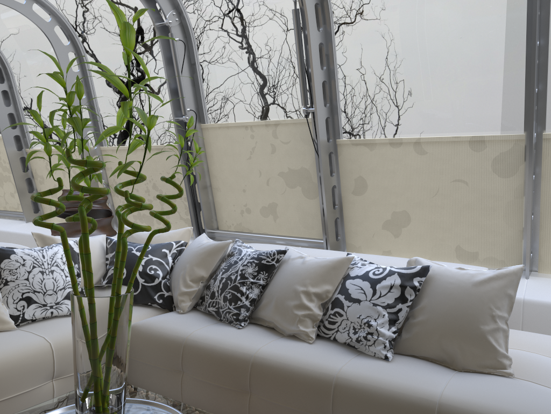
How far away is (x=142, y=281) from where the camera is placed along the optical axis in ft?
10.5

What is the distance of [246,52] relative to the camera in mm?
4349

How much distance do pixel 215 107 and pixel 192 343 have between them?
2.71m

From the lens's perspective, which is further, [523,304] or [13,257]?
[523,304]

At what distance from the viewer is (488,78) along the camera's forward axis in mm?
3395

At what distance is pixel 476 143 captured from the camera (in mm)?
3501

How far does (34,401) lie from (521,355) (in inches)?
97.4

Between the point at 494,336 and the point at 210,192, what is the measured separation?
11.0 ft

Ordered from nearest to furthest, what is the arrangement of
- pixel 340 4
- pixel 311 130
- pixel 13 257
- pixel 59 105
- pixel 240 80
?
pixel 13 257 → pixel 340 4 → pixel 311 130 → pixel 240 80 → pixel 59 105

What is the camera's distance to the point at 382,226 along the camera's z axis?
13.5ft

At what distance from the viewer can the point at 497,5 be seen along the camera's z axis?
3236mm

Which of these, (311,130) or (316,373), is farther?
(311,130)

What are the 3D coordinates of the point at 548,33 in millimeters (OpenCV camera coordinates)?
(1781, -1132, 3112)

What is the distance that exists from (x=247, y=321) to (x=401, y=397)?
107 centimetres

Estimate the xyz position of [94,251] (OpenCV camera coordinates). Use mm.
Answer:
(-1270, 312, 3356)

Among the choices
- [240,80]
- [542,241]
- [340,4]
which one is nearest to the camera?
[542,241]

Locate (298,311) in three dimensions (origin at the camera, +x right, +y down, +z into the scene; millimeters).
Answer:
(126, 573, 2626)

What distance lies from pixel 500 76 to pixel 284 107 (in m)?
1.78

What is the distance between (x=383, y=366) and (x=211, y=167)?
10.2ft

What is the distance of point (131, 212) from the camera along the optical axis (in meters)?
1.56

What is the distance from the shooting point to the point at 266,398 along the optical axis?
2348mm

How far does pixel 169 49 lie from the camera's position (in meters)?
4.53

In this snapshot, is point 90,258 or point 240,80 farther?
point 240,80
